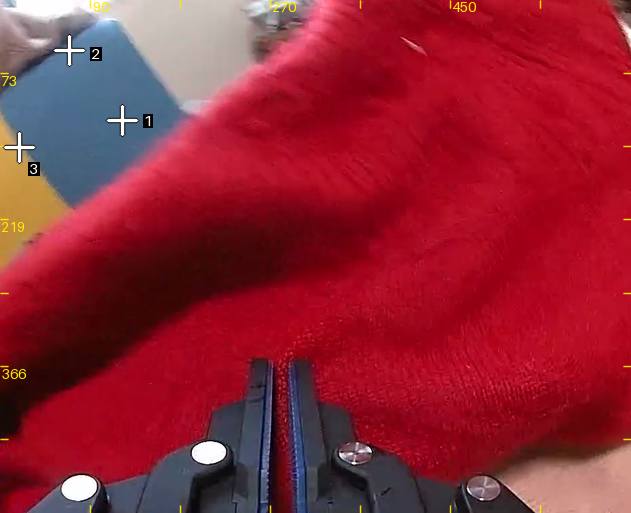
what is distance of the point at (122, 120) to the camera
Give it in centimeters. The camera is 90.8 cm from the point at (122, 120).
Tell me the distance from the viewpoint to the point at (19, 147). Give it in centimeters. Close to 80.6 cm.
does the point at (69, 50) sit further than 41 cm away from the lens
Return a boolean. True
